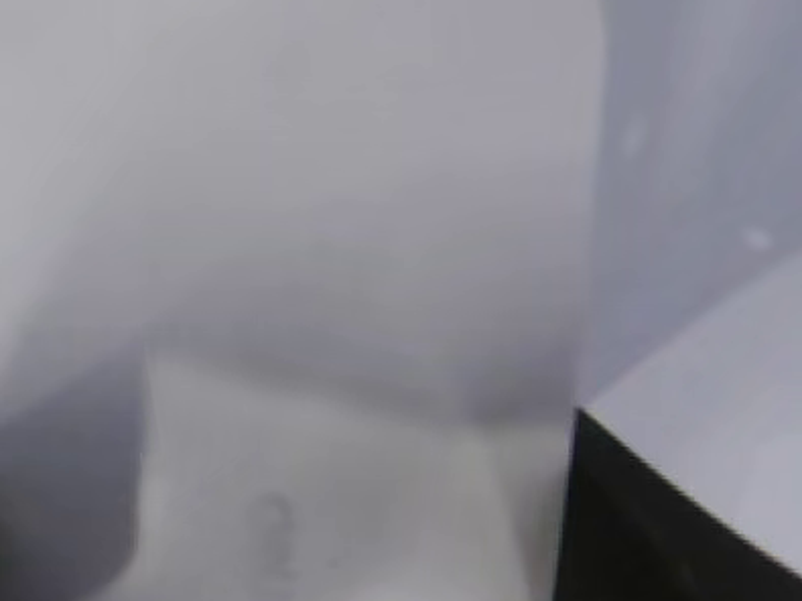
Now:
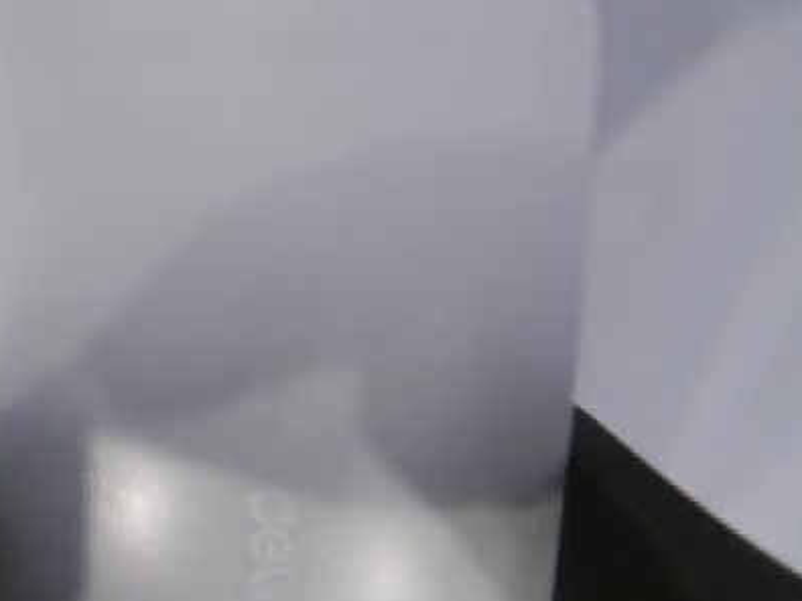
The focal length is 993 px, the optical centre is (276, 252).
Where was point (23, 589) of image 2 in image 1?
moved
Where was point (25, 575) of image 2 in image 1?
moved
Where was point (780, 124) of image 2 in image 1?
out of view
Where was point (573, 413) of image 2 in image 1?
on the gripper
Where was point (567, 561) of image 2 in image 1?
on the gripper
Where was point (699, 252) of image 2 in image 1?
out of view
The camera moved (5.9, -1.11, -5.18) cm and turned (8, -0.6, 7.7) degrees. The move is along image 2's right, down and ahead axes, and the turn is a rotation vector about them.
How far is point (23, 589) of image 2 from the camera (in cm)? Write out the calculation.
Match in image 1: it moved, so can't triangulate
Depth by eye ~ 10.4 cm
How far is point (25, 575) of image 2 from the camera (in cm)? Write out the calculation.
Match in image 1: it moved, so can't triangulate
Depth by eye ~ 10.3 cm
